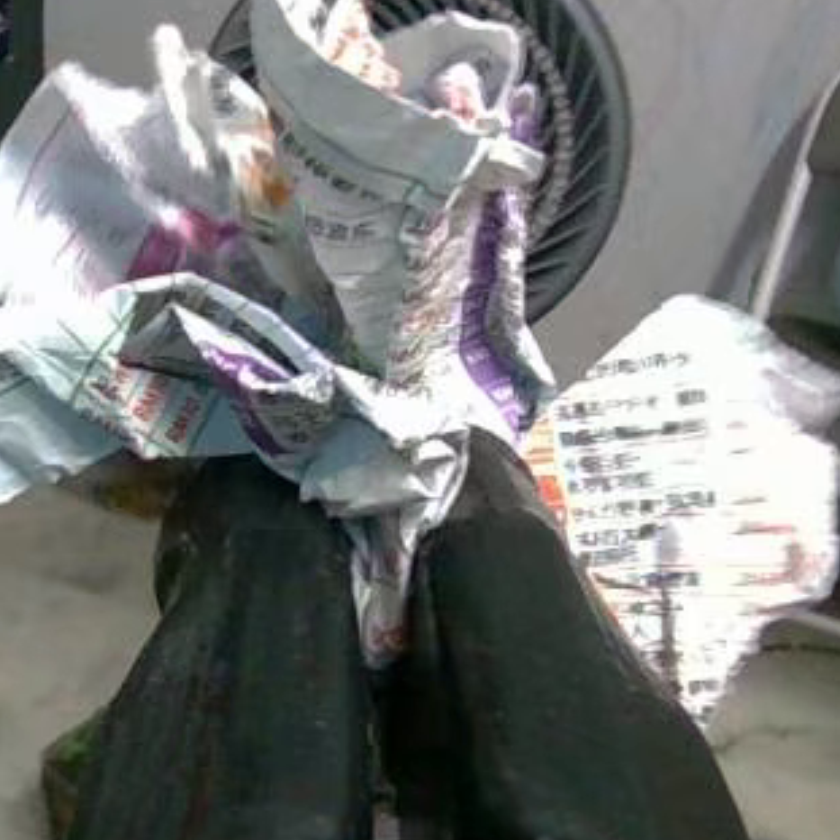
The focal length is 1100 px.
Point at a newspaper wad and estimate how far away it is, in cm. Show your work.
Pixel: (684, 463)
Edges: (590, 371), (822, 598)
Size in pixels = √((822 - 590)² + (598 - 371)²) = 325 px
Real size ≈ 3.1 cm
Depth = focal length × real size / size in pixels = 1100 × 3.1 / 325 = 10.5 cm
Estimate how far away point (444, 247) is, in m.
0.077
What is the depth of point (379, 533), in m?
0.076
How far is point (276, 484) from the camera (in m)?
0.078
